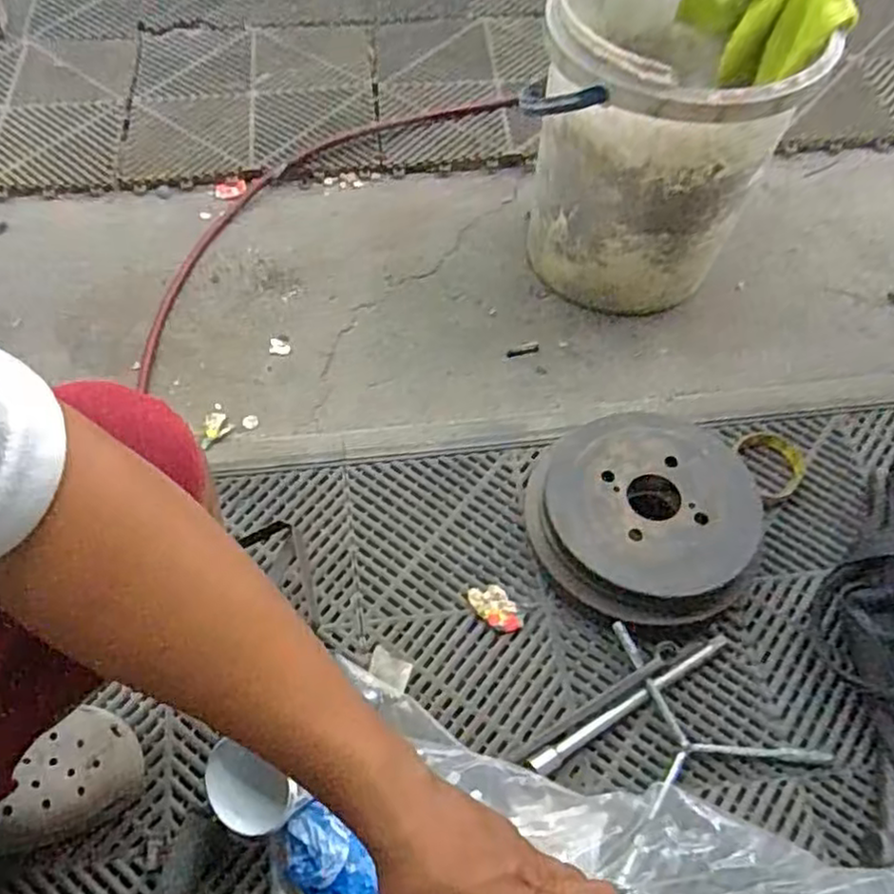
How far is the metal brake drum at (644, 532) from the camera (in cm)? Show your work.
Edges: (523, 519), (764, 519)
True span ≈ 25.6 cm
Span in pixels = 764 - 523 = 241 px
Focal length ≈ 710 px
Distance from the camera = focal length * true span / span in pixels = 710 * 25.6 / 241 = 75.4 cm
